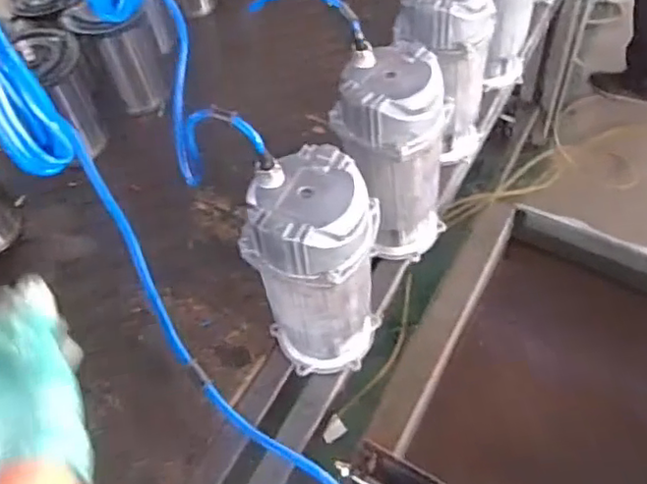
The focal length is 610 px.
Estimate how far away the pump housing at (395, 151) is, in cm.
81.0
